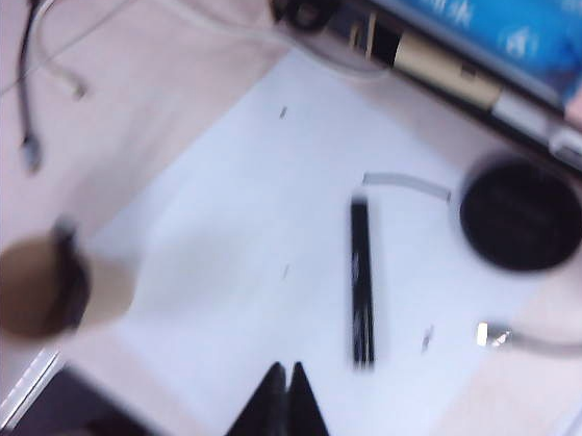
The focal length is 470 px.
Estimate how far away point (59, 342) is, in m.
0.392
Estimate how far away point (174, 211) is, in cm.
41.8
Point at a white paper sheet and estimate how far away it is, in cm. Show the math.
Pixel: (235, 240)
Opposite edges: (195, 143), (444, 407)
Apparent size = sqrt((444 - 195)^2 + (407 - 143)^2) = 363 px
Actual size ≈ 31.0 cm
Distance = focal length * actual size / apparent size = 470 * 31.0 / 363 = 40.1 cm
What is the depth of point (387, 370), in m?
0.387
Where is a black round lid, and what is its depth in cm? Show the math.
Pixel: (522, 214)
Opposite edges: (467, 190), (576, 247)
Apparent size = sqrt((576 - 467)^2 + (247 - 190)^2) = 123 px
Actual size ≈ 9.9 cm
Distance = focal length * actual size / apparent size = 470 * 9.9 / 123 = 37.8 cm
